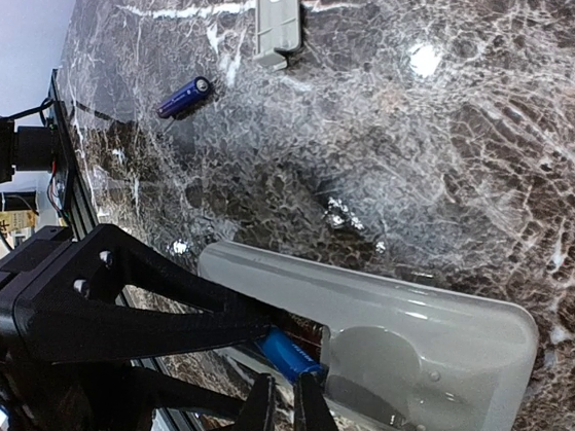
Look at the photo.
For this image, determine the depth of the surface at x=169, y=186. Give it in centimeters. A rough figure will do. 20
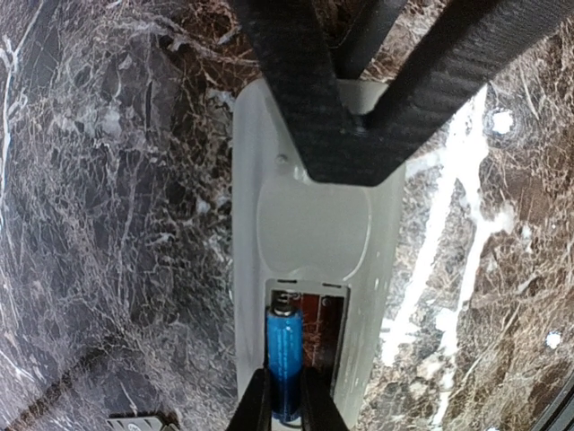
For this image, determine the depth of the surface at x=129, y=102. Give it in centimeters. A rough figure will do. 10
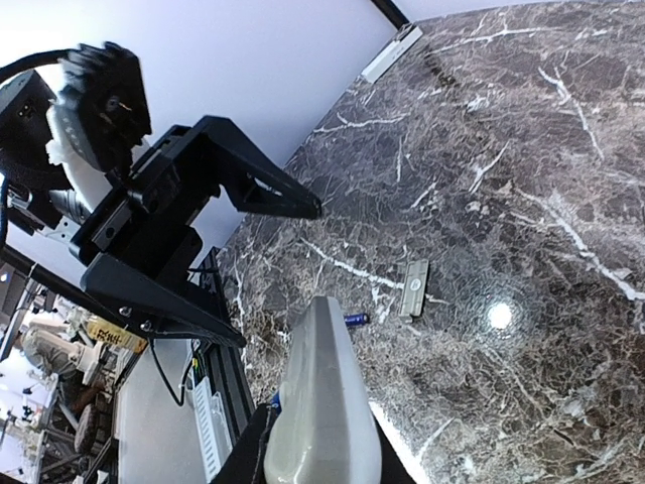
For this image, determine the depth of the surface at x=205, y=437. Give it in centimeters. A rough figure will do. 42
